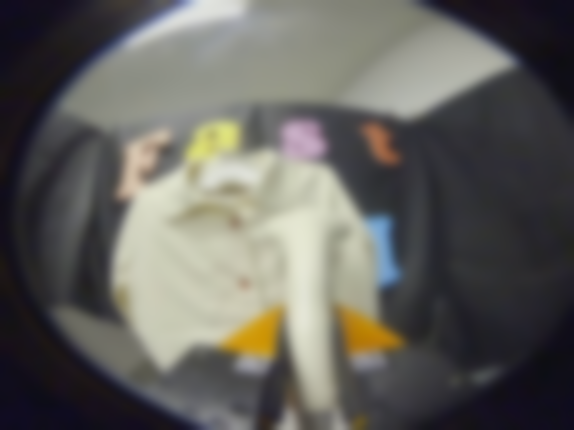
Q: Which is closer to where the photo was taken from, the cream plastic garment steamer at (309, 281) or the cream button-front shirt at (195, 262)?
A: cream plastic garment steamer
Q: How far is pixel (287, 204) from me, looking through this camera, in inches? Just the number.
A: 12.2
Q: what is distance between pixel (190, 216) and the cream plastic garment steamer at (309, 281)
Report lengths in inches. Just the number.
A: 8.9
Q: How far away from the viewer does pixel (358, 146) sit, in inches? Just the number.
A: 31.8
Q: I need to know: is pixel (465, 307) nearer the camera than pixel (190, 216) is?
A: No
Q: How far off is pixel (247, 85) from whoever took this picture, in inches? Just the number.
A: 62.5
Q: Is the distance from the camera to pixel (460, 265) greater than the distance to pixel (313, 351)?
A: Yes
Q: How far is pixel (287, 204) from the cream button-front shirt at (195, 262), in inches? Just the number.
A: 6.8
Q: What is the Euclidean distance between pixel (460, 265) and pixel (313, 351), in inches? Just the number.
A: 35.7
